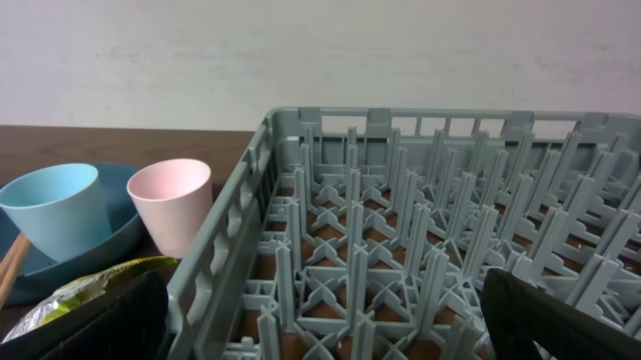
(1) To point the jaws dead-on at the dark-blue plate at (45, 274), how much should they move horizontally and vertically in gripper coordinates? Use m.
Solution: left 0.220 m and down 0.107 m
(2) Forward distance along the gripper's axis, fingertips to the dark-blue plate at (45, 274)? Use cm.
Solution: approximately 13.0 cm
